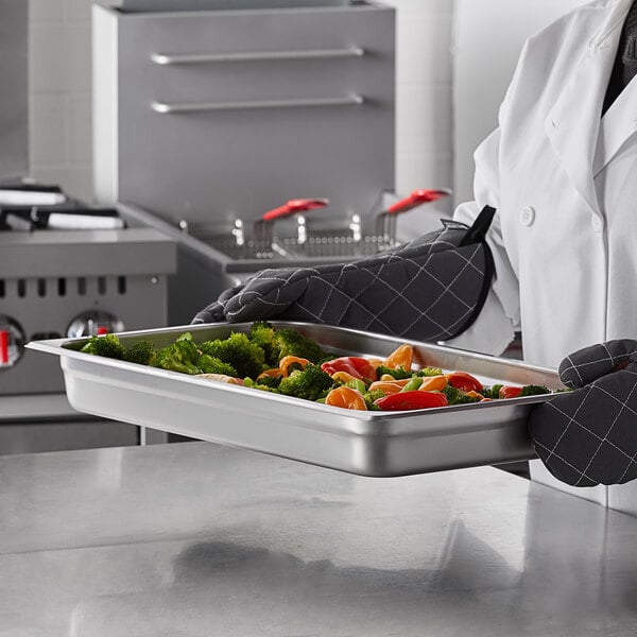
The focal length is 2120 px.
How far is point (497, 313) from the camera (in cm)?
294.9
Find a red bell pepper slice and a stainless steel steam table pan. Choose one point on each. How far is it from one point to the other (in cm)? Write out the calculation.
Red bell pepper slice: at (411, 400), depth ≈ 221.2 cm
Stainless steel steam table pan: at (299, 415), depth ≈ 221.9 cm
Difference across the image ≈ 11.8 cm
Depth difference = 221.9 - 221.2 = 0.7 cm
Total distance = √(difference across the image² + depth difference²) = √(11.8² + 0.7²) = 11.8 cm
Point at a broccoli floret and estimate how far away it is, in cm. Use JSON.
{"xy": [238, 354], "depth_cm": 255.6}
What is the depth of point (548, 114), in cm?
282.5
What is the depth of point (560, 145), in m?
2.783
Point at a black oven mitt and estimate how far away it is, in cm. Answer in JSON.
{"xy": [378, 289], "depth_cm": 279.2}
